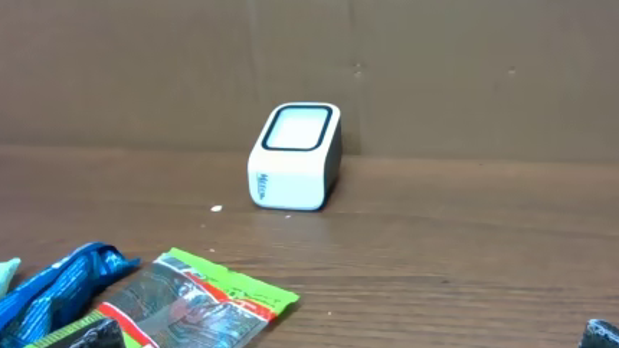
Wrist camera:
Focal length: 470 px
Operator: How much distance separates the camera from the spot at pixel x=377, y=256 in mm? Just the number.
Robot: 434
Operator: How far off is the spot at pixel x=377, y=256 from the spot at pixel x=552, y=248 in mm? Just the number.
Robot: 161
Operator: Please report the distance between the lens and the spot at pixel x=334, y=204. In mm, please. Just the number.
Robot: 535
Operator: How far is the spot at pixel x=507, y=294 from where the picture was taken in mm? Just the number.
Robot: 365
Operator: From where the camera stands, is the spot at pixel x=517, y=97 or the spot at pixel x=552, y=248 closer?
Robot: spot at pixel x=552, y=248
